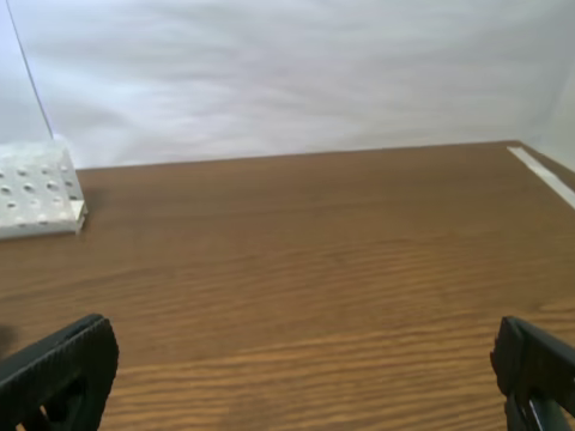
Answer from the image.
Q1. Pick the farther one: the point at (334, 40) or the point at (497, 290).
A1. point at (334, 40)

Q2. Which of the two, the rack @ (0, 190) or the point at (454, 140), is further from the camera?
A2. point at (454, 140)

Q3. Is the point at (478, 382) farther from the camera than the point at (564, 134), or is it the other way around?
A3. point at (564, 134)

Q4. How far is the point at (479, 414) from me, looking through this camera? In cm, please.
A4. 25.9

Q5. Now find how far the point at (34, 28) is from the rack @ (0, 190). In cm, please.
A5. 23.2

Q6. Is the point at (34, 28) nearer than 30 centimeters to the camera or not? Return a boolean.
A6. false

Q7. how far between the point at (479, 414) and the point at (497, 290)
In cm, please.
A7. 14.2

